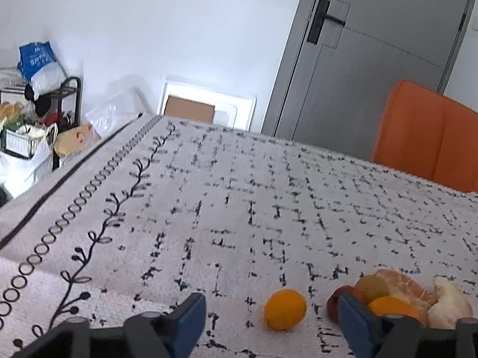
the small orange fruit at 286,308 real width (metres): 0.025
farther from lens, the yellow-green fruit at 370,288 or the small orange fruit at 286,308: yellow-green fruit
Euclidean the yellow-green fruit at 370,288–the small orange fruit at 286,308 (metres): 0.067
